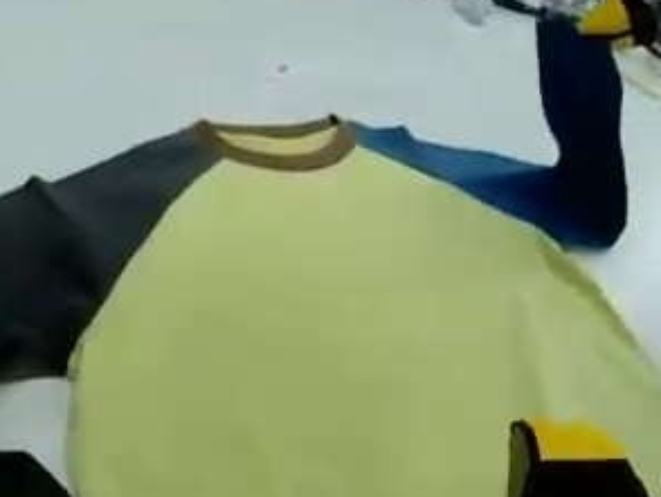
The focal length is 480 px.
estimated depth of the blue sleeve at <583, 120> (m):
0.363
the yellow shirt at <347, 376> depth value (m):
0.225
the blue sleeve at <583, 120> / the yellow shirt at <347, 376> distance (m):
0.305
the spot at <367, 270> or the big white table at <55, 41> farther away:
big white table at <55, 41>
